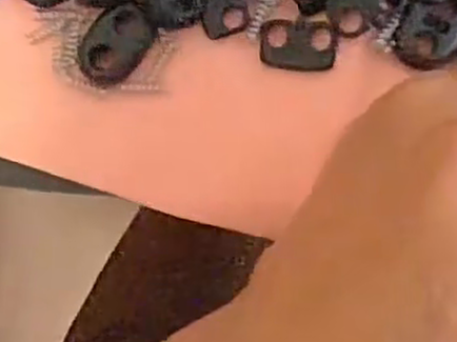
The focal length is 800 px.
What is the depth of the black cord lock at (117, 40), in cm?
19.8
